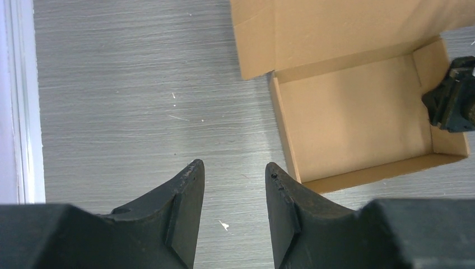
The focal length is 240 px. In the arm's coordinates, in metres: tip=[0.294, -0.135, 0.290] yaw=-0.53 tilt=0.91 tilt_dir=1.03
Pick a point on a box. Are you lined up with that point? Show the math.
Box: pixel (352, 53)
Going straight down, the gripper lands at: (234, 152)
Offset right in the image ≈ 0.179 m
Offset up in the image ≈ 0.151 m
Image right, in the arm's axes = (cos(yaw), sin(yaw)) = (cos(-0.53), sin(-0.53)) = (0.863, -0.506)
Image up, in the arm's axes = (-sin(yaw), cos(yaw)) = (0.506, 0.863)
Move = offset right × image right + offset up × image up = 0.179 × (0.863, -0.506) + 0.151 × (0.506, 0.863) = (0.231, 0.040) m
Target = tip + move = (0.294, -0.135) + (0.231, 0.040) = (0.525, -0.095) m
Length of the move = √(0.231² + 0.040²) = 0.234 m
Lined up (within 0.02 m)? 0.234 ≥ 0.02, so no
